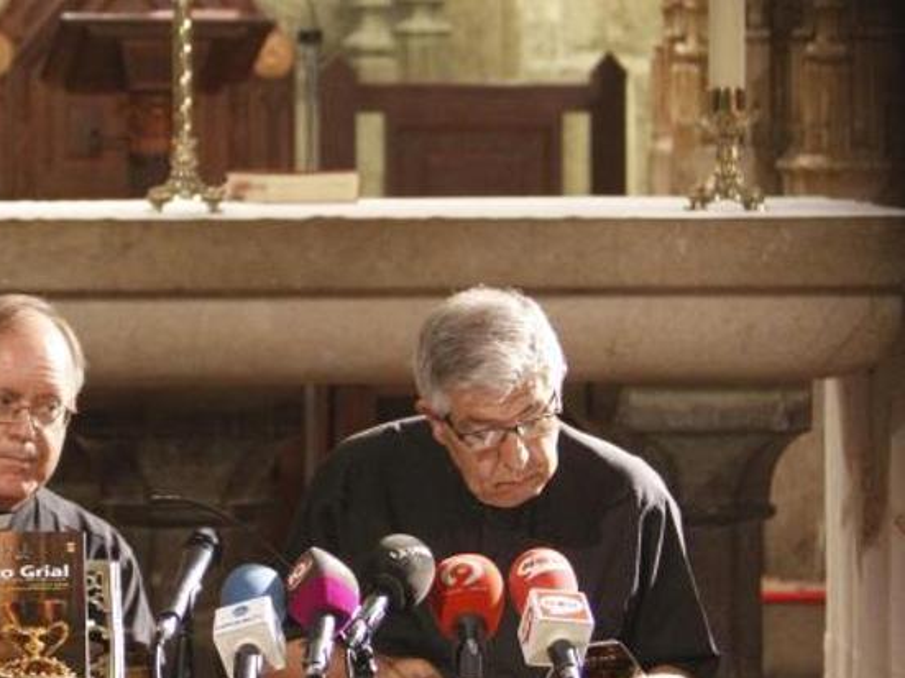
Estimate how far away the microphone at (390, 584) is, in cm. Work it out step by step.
Edges: (407, 534), (371, 646)
Physical size across the view ≈ 14.5 cm
Size in the image = √((407 − 371)² + (646 − 534)²) = 118 px
Focal length ≈ 4980 px
Depth = focal length × physical size ÷ size in the image = 4980 × 14.5 ÷ 118 = 611.9 cm
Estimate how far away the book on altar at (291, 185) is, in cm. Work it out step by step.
Edges: (224, 188), (360, 187)
Physical size across the view ≈ 28.8 cm
Size in the image = √((360 − 224)² + (188 − 187)²) = 136 px
Depth = focal length × physical size ÷ size in the image = 4980 × 28.8 ÷ 136 = 1054.6 cm
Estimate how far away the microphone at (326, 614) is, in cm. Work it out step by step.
Edges: (325, 550), (326, 671)
Physical size across the view ≈ 14.8 cm
Size in the image = √((326 − 325)² + (671 − 550)²) = 121 px
Depth = focal length × physical size ÷ size in the image = 4980 × 14.8 ÷ 121 = 609.1 cm
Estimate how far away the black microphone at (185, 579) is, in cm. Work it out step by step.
Edges: (209, 526), (162, 646)
Physical size across the view ≈ 15.8 cm
Size in the image = √((209 − 162)² + (646 − 526)²) = 129 px
Depth = focal length × physical size ÷ size in the image = 4980 × 15.8 ÷ 129 = 610.0 cm
